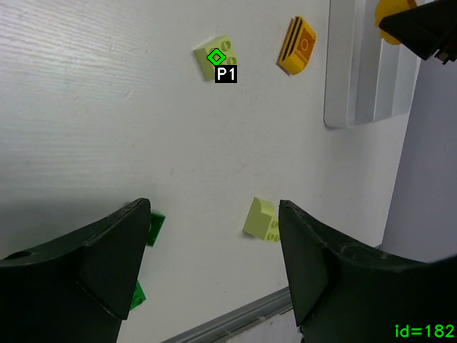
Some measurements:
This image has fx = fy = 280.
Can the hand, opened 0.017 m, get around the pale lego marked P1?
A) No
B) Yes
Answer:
A
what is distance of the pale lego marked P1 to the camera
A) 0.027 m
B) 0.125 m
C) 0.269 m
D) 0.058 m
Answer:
C
